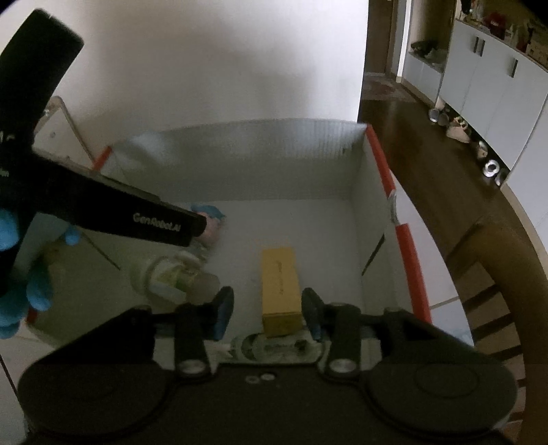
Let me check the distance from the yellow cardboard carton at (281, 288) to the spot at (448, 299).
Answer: 0.185 m
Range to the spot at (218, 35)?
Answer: 0.693 m
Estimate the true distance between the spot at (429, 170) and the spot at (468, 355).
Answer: 1.724 m
